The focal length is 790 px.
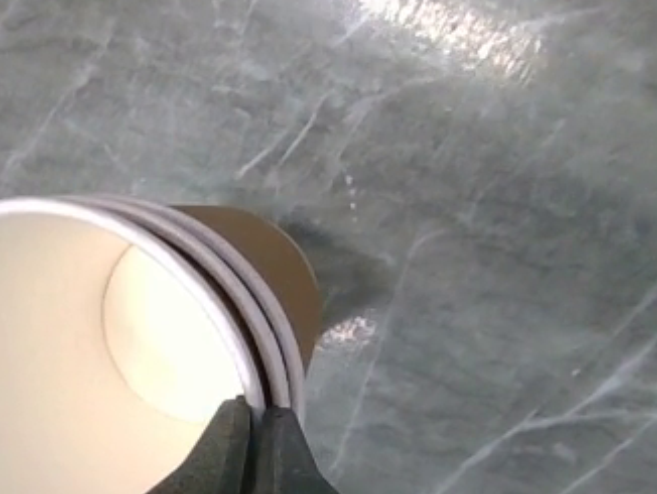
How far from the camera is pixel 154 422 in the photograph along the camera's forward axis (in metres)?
0.195

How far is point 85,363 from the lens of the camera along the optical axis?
0.618ft

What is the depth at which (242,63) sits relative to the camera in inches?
10.83

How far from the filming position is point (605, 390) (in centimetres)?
26.9

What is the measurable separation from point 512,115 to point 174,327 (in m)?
0.133

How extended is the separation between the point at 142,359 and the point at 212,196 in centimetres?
9.9

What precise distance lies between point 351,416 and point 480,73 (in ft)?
0.415

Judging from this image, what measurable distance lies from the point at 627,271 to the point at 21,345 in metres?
0.190

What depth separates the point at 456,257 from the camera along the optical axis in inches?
10.68

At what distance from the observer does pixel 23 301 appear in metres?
0.169

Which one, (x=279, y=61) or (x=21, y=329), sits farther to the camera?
(x=279, y=61)

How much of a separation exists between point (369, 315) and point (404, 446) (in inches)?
1.99

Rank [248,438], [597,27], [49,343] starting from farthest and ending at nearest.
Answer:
[597,27] > [49,343] > [248,438]

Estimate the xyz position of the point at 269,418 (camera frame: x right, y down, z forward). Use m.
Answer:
(-0.010, 0.030, 0.134)

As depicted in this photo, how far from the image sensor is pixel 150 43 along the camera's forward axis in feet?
0.919

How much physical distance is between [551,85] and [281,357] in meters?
0.153

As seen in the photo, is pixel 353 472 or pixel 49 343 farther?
pixel 353 472

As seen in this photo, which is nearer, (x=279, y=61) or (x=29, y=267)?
(x=29, y=267)

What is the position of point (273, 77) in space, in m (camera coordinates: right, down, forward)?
(-0.019, -0.057, 0.274)

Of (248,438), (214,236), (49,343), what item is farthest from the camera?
(49,343)

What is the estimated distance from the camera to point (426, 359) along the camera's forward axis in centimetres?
27.9

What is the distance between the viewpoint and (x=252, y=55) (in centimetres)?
27.4

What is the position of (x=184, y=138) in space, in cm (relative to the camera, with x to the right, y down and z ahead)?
(-5.1, -3.8, 28.3)
